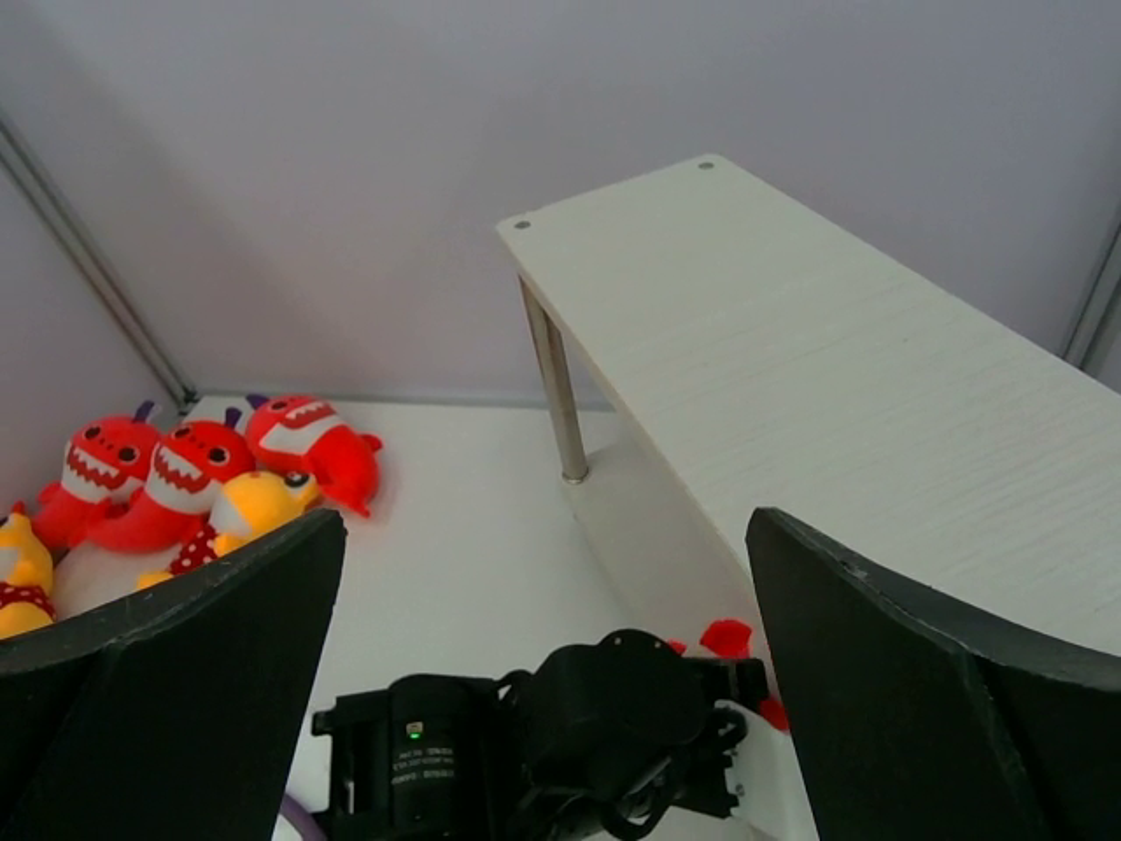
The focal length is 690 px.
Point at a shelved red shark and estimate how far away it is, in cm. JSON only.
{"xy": [200, 454], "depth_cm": 80.6}
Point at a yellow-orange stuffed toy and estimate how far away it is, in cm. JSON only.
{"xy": [25, 559], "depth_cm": 75.3}
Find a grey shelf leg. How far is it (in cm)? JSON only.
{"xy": [566, 421], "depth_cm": 66.4}
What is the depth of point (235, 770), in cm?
10.0
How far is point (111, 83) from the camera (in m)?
0.746
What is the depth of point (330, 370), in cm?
99.2
